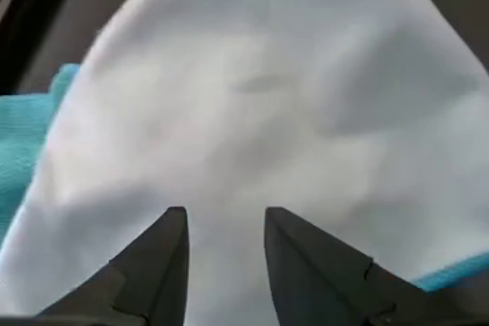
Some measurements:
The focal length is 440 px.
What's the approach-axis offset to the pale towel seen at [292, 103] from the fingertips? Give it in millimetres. 44 mm
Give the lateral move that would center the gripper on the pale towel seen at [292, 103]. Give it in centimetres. 2.4 cm right
